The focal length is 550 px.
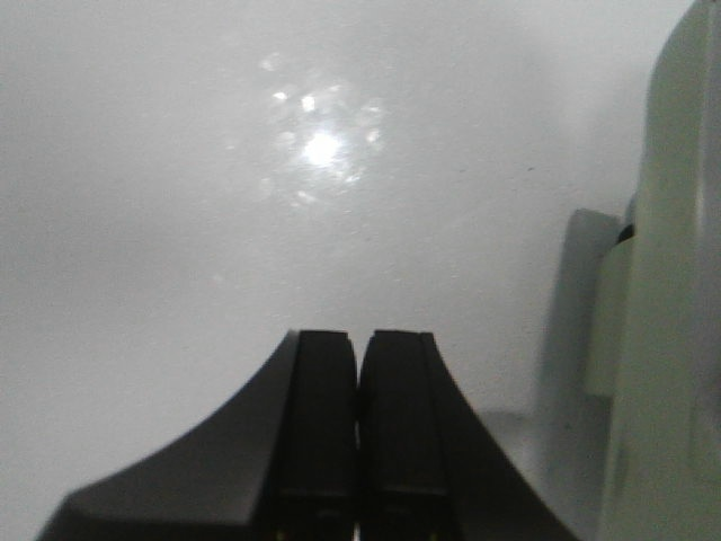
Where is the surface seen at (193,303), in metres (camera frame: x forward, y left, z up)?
(0.297, 0.090, -0.030)

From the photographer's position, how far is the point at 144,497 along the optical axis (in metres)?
0.064

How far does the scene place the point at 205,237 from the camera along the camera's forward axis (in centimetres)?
30.9

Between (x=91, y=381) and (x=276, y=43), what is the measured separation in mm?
224

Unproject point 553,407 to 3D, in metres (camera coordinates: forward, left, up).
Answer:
(0.310, -0.107, -0.088)

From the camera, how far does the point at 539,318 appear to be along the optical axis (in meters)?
0.324

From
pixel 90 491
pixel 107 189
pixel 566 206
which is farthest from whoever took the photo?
pixel 566 206

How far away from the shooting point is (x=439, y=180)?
34.0 cm

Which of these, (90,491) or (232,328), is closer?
(90,491)

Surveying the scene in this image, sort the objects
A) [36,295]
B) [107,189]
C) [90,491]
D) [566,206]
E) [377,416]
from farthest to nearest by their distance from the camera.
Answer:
[566,206] > [107,189] > [36,295] > [377,416] > [90,491]

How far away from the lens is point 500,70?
1.216 feet

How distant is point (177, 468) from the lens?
0.232 feet

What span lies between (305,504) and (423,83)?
322mm

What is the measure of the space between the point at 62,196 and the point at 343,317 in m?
0.166

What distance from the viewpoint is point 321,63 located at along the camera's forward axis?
353 mm

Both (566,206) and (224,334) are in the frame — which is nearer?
(224,334)

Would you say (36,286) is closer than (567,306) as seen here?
Yes

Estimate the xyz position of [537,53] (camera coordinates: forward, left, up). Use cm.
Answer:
(37.9, -12.0, 13.1)

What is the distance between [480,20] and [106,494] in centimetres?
38.1

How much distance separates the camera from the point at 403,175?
338 mm

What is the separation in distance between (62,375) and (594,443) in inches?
11.03

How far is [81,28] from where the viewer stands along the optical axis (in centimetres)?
33.6

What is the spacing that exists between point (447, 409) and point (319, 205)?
0.243 metres
